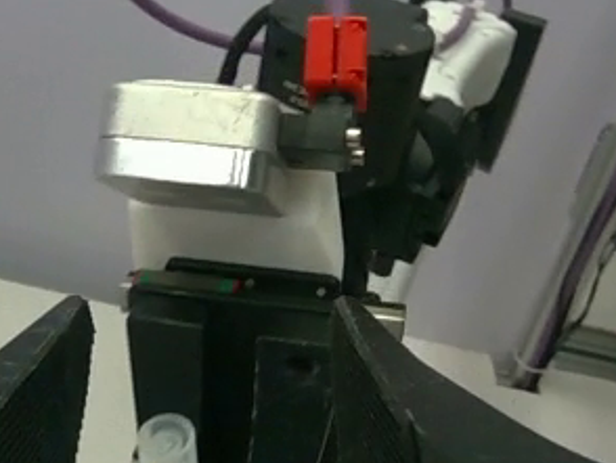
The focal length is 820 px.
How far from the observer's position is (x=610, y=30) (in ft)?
2.538

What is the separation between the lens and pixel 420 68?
0.869 feet

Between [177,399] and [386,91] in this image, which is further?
[386,91]

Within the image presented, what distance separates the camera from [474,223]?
879 mm

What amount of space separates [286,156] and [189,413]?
0.249 ft

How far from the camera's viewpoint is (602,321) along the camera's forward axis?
1.115m

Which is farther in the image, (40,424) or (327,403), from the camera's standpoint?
(327,403)

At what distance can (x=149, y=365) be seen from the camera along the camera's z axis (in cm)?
21.7

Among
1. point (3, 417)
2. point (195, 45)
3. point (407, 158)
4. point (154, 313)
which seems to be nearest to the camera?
point (3, 417)

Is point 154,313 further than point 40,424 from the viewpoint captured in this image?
Yes

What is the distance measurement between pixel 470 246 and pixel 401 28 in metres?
0.637

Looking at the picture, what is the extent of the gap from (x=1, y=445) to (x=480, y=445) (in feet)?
0.162

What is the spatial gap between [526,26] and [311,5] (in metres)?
0.311

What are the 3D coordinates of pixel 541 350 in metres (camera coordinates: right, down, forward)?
(0.255, 0.131, 0.921)

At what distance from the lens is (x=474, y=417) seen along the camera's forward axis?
9.4cm

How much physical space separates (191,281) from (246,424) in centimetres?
4.5

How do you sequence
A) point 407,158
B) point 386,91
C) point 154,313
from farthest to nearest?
1. point 407,158
2. point 386,91
3. point 154,313

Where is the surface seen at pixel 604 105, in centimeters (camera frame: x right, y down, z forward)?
(28.6, -12.2, 80.9)

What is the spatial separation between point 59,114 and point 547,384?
24.46 inches

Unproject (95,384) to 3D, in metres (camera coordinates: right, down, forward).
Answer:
(-0.205, 0.147, 0.776)

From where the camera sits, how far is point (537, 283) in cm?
90.9

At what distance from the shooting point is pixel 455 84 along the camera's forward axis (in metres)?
0.432

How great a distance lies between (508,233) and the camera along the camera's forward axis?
881 mm
